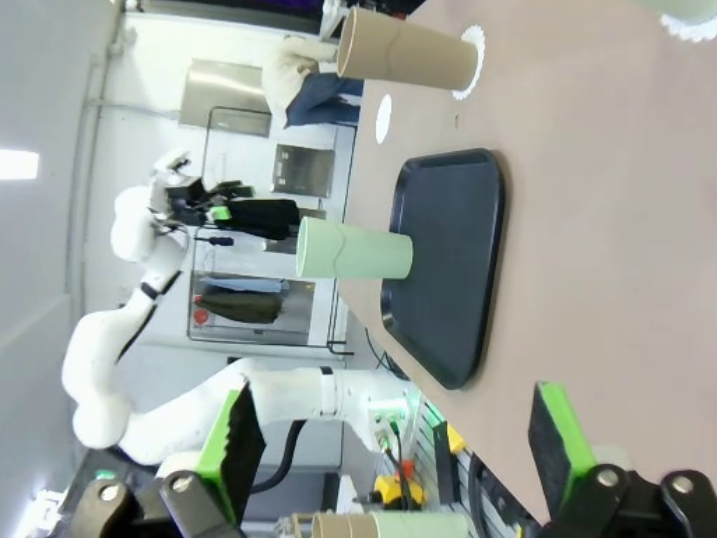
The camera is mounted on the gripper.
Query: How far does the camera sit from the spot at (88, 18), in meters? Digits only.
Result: 3.08
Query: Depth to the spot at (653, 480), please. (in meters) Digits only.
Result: 0.26
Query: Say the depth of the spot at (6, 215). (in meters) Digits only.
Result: 2.51
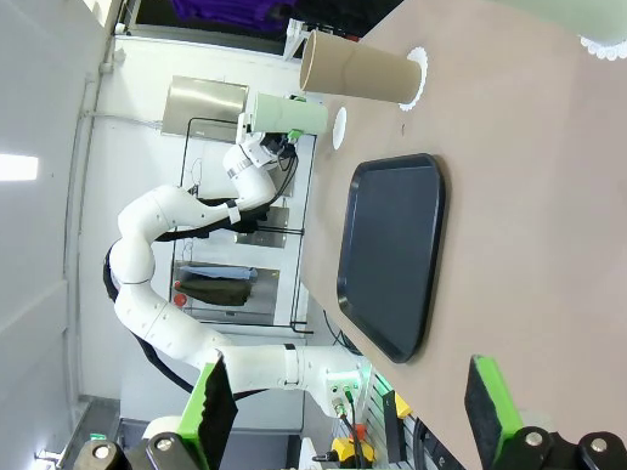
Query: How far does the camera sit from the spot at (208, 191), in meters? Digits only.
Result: 4.19
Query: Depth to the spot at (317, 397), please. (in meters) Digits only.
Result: 1.04
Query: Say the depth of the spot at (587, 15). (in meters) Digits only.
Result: 0.22
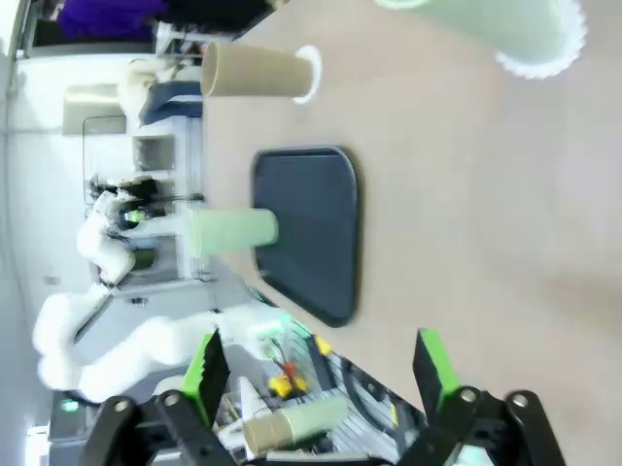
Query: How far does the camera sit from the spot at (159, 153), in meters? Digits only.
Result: 3.76
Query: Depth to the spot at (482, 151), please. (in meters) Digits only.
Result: 0.29
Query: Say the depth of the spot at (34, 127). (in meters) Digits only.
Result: 2.87
